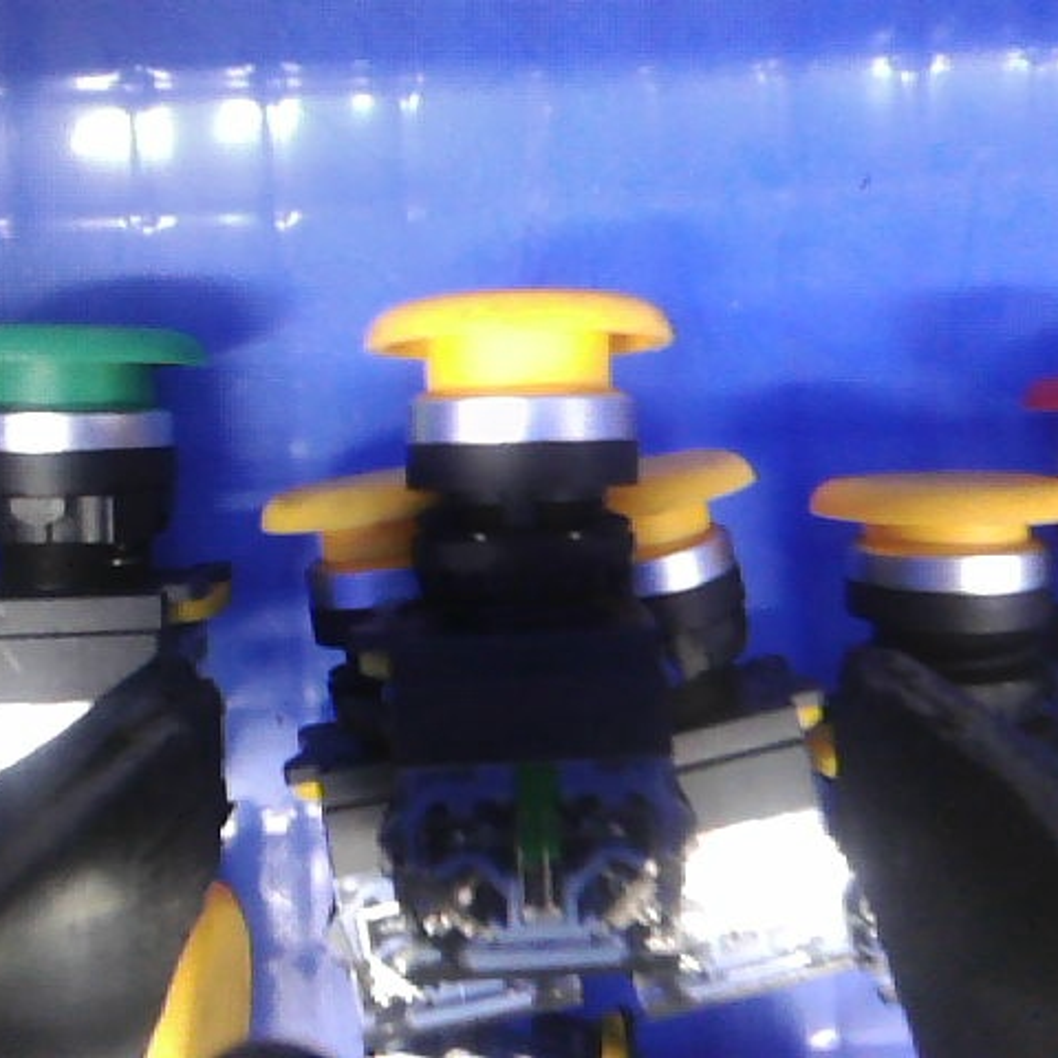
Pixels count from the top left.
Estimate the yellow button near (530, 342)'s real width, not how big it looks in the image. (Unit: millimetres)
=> That'd be about 12 millimetres.
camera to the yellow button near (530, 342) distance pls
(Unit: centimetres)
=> 12.9 centimetres, roughly.
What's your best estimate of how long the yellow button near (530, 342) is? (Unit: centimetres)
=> That's around 3.8 centimetres.
